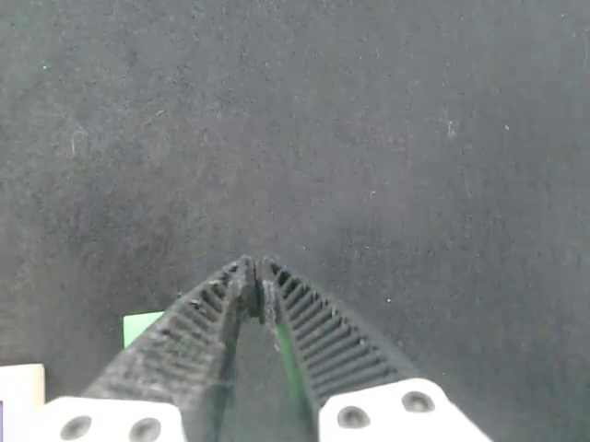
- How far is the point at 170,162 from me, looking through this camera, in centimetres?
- That's 17.8 centimetres.
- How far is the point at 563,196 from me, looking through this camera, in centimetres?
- That's 19.2 centimetres.
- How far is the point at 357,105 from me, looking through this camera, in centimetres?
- That's 19.0 centimetres.
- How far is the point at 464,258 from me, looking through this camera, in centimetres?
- That's 18.3 centimetres.
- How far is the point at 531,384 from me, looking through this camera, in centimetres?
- That's 17.6 centimetres.
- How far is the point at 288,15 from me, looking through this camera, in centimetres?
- That's 19.4 centimetres.
